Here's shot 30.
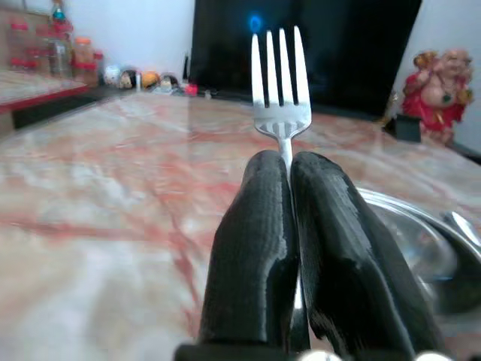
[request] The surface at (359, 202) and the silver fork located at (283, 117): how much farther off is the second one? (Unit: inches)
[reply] 2.0 inches
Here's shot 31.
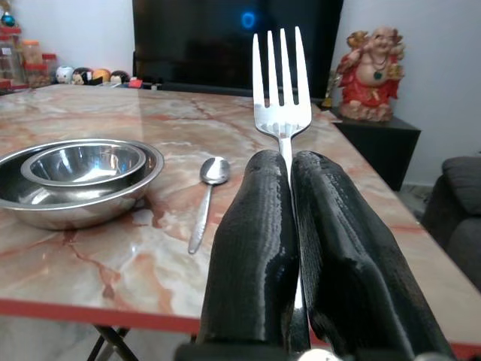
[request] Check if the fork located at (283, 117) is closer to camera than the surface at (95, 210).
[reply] yes
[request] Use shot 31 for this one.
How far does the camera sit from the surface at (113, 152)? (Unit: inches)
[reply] 13.7 inches
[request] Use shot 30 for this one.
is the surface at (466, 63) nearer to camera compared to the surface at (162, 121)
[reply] no
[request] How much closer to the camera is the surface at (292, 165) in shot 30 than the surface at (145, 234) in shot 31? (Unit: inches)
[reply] 7.4 inches
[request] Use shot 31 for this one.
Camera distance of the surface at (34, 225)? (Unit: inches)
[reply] 10.4 inches
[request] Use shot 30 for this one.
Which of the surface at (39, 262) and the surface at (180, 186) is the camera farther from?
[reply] the surface at (180, 186)
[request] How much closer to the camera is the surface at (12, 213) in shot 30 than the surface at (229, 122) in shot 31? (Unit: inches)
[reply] 15.3 inches
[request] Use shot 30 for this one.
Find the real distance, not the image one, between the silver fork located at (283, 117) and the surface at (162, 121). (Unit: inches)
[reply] 21.6 inches
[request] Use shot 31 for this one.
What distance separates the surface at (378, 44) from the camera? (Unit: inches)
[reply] 56.8 inches
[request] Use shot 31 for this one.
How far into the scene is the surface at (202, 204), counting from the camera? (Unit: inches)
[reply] 13.0 inches
